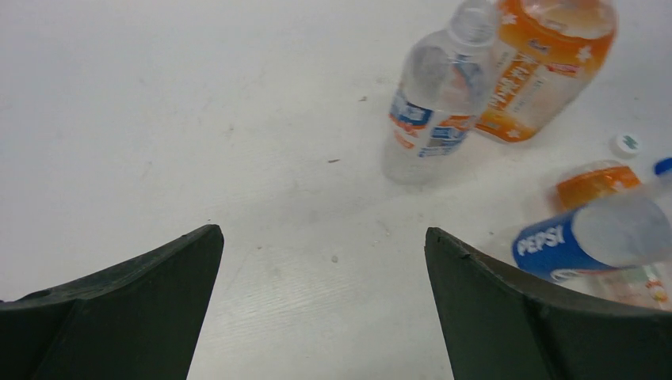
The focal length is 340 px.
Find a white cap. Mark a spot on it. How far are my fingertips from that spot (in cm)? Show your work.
Where the fingertips would meet: pixel (322, 233), depth ≈ 14.9 cm
White cap: pixel (626, 144), depth ≈ 39.2 cm
Ahead = object depth - fingertip depth = 39.2 - 14.9 = 24.3 cm
Right of the fingertips ≈ 34.3 cm
Down from the fingertips ≈ -7.4 cm
Total distance = √(ahead² + right² + down²) = √(24.3² + 34.3² + (-7.4)²) = 42.7 cm
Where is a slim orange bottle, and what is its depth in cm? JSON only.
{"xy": [556, 32], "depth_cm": 26.9}
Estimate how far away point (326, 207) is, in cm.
36.1
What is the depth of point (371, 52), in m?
0.444
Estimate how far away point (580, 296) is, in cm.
7.9
